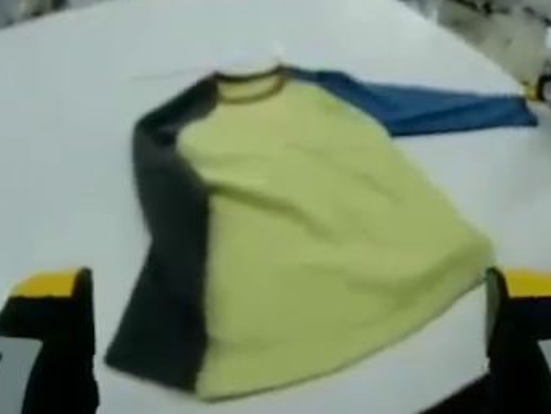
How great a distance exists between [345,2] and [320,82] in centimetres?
47.5

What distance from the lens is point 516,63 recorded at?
2.121 m

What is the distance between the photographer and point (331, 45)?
2.002ft

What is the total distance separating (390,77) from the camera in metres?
0.527

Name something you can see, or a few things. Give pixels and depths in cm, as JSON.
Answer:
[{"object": "yellow shirt", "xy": [305, 218], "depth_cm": 34.2}]

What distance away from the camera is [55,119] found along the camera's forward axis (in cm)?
46.1

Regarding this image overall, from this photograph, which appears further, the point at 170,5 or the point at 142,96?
the point at 170,5

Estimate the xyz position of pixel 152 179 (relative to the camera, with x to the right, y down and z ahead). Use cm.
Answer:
(-13.3, -2.5, 35.1)

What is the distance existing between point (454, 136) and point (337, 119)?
173 mm

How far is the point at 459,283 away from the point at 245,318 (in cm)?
19.6

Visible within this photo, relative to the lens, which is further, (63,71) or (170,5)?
(170,5)

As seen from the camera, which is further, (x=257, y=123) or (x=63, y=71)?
(x=63, y=71)

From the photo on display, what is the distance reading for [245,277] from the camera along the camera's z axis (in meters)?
0.306

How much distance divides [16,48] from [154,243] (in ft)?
2.764

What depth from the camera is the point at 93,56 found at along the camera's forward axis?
1.972 feet

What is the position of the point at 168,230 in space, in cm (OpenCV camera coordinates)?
(-10.2, 2.6, 31.6)

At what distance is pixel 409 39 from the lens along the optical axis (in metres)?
0.641

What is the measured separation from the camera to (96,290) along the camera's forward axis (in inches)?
11.46
